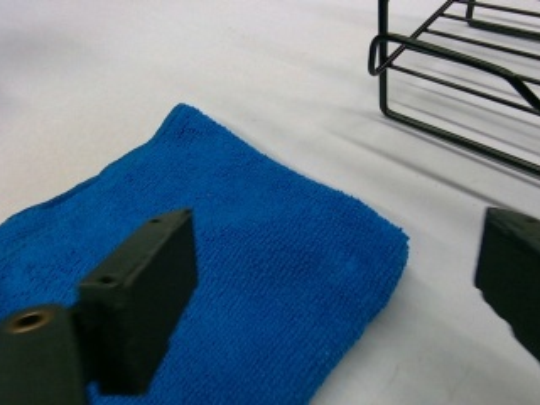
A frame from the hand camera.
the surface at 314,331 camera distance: 12.5 centimetres
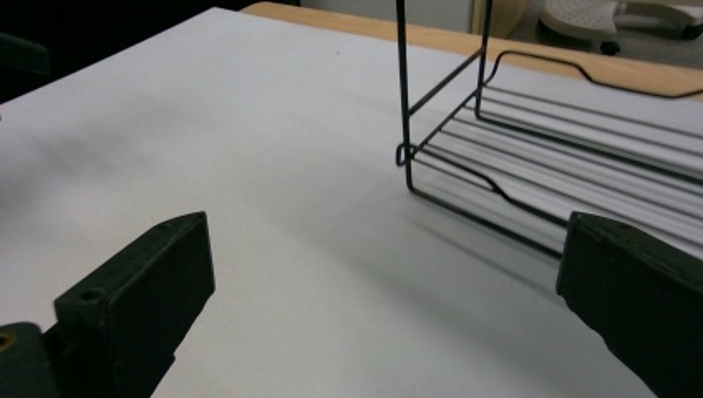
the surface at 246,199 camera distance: 28.6 centimetres
